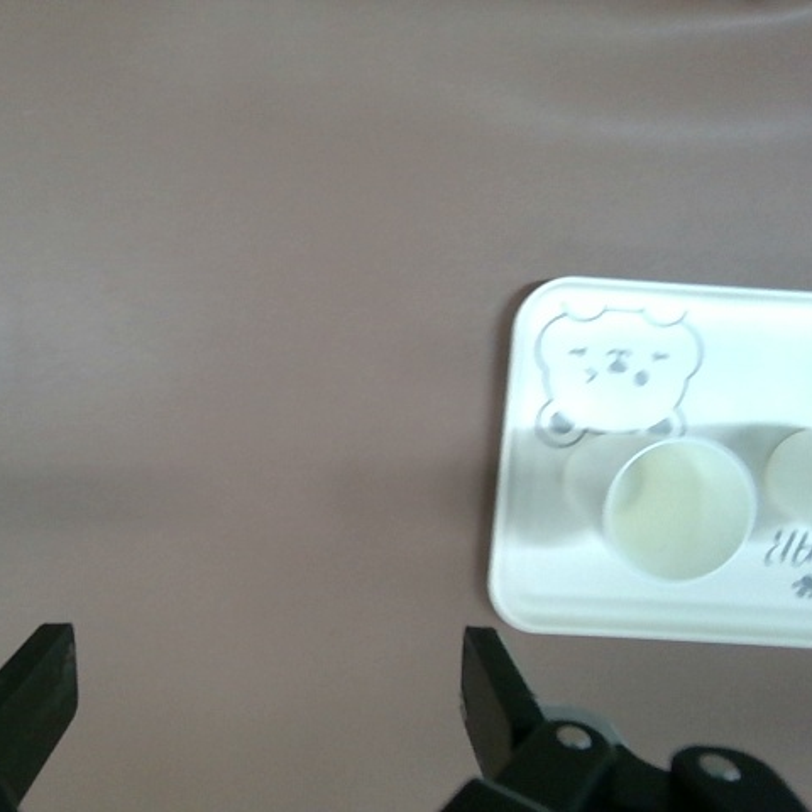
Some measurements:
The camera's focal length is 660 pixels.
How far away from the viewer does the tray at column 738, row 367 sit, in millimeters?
403

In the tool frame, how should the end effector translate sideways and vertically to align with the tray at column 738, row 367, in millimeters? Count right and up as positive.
(276, 69)

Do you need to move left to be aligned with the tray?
No.

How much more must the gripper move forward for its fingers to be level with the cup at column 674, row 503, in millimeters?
226

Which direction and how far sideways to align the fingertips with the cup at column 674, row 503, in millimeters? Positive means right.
228

